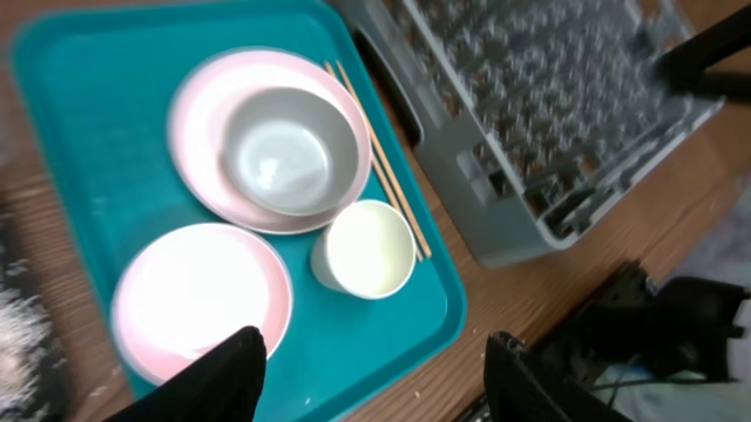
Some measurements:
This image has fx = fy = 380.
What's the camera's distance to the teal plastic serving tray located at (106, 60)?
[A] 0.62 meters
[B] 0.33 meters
B

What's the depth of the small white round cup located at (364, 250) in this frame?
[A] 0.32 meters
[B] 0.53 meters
A

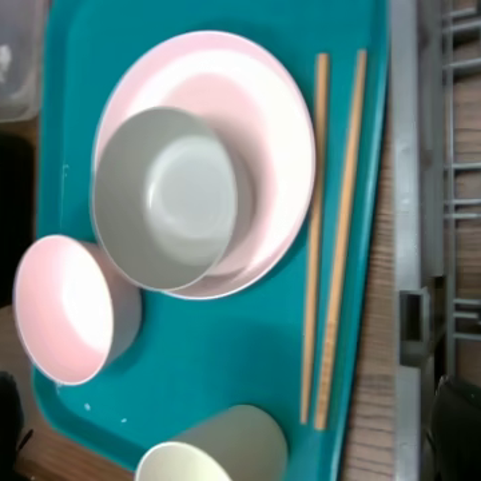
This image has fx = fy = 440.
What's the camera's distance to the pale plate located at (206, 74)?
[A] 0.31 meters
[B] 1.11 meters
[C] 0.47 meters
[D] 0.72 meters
A

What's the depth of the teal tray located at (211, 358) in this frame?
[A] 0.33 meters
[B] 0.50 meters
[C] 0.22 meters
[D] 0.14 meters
A

